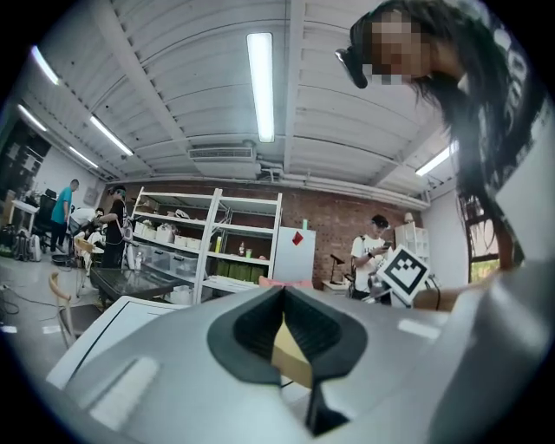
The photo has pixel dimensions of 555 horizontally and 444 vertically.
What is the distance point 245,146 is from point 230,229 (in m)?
1.485

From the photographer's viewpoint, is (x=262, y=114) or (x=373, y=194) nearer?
(x=262, y=114)

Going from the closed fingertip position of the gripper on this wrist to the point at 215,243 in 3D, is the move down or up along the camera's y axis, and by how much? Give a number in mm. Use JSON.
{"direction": "down", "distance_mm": 339}

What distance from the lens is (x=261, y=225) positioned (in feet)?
8.093

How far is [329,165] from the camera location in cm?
240.1

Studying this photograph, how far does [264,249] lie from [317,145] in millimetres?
2037

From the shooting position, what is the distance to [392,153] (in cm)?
172.4

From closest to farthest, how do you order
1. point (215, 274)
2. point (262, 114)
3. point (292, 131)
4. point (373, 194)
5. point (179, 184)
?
1. point (262, 114)
2. point (292, 131)
3. point (215, 274)
4. point (373, 194)
5. point (179, 184)

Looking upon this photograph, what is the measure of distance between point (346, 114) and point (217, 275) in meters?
2.965

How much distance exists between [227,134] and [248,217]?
148.4 centimetres

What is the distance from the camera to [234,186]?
107.74 inches

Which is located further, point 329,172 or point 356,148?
point 329,172

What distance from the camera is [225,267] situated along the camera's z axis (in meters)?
1.882

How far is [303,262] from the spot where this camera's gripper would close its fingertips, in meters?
1.706

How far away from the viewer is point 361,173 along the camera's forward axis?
242.8 centimetres

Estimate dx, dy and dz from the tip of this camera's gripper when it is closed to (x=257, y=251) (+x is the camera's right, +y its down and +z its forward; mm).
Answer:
(-391, 485, 2199)

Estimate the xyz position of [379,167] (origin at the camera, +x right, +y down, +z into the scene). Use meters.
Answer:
(2.011, -1.095, 2.143)

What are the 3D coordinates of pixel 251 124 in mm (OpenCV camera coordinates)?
(-432, -1500, 1709)

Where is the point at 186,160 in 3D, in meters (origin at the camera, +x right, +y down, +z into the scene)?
(-2.240, -1.477, 2.589)

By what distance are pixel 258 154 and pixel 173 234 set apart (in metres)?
2.171

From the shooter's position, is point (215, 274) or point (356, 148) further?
point (215, 274)

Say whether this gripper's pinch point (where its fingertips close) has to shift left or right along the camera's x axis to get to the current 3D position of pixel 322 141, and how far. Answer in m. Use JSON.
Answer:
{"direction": "right", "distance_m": 0.628}

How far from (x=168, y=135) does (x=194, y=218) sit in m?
1.796

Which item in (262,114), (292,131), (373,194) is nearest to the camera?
(262,114)

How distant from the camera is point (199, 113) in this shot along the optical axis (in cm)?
146.0

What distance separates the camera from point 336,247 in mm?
2381

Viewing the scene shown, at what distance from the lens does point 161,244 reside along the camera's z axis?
6.166ft
